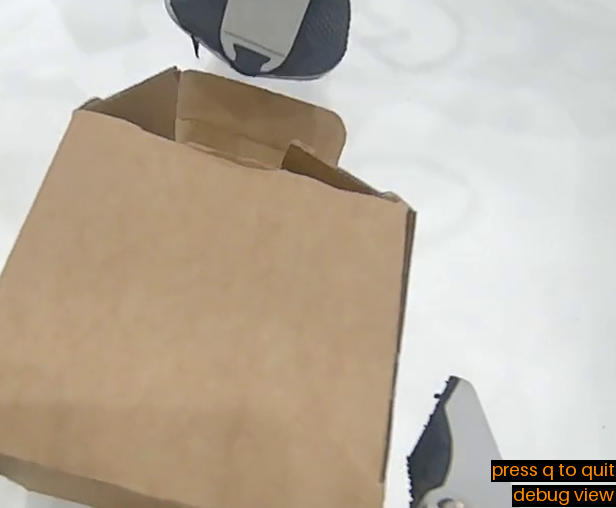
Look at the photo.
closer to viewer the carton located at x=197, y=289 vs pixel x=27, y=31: The carton located at x=197, y=289
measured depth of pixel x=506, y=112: 12 in
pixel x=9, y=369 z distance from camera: 3 in
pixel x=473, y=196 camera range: 10 in
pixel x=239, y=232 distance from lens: 4 in
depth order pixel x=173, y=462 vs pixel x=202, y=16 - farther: Pixel x=202, y=16
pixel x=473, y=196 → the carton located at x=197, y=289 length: 7 in
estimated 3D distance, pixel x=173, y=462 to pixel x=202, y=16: 5 in
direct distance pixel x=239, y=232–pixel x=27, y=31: 8 in
